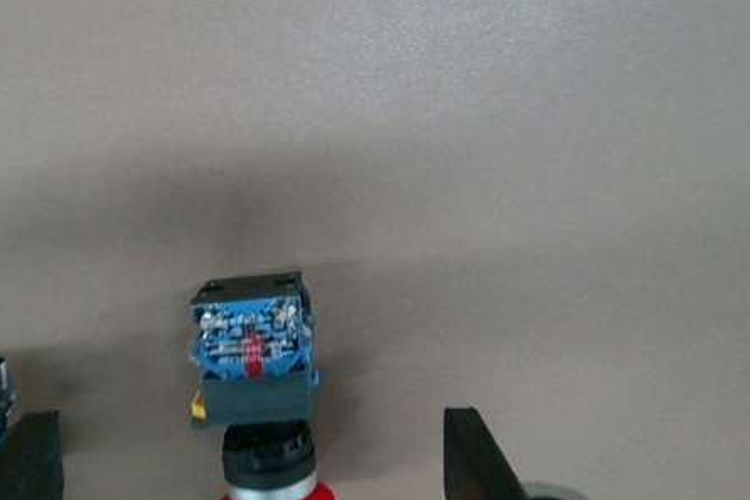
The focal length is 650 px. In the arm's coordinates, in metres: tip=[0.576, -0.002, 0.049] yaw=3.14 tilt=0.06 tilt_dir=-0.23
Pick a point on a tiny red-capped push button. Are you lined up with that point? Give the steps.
Tiny red-capped push button: at (257, 409)
Spot straight below the gripper: (264, 370)
Gap right in the image ≈ -0.002 m
Gap up in the image ≈ -0.012 m
Image right, in the arm's axes = (cos(yaw), sin(yaw)) = (cos(3.14), sin(3.14)) = (-1.000, 0.002)
Image up, in the arm's axes = (-sin(yaw), cos(yaw)) = (-0.002, -1.000)
Move = gap right * image right + gap up * image up = -0.002 * (-1.000, 0.002) + (-0.012) * (-0.002, -1.000) = (0.002, 0.012) m
New position = tip + move = (0.576, -0.002) + (0.002, 0.012) = (0.578, 0.010) m
Distance to move = sqrt(0.002^2 + 0.012^2) = 0.012 m
Lined up (within 0.02 m)? 0.012 < 0.02, so yes
